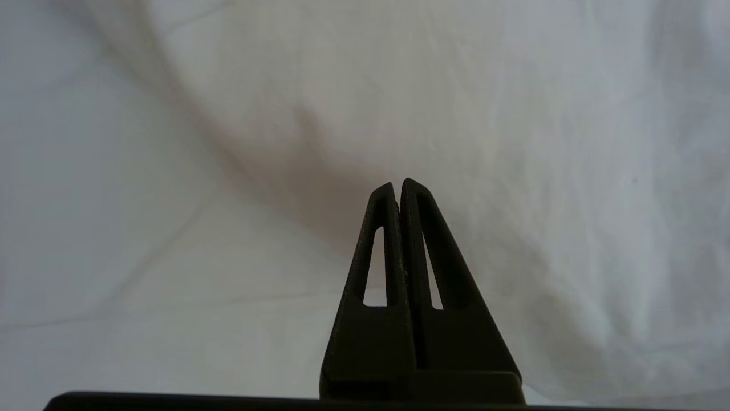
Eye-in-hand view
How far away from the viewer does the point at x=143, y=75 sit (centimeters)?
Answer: 21.5 cm
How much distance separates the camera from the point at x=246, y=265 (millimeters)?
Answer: 214 mm
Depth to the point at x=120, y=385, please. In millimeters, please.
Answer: 193 mm
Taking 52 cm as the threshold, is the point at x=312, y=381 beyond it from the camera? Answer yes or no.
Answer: no
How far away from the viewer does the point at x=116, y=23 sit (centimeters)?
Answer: 21.0 cm
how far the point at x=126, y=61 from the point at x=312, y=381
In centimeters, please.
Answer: 21.6 cm
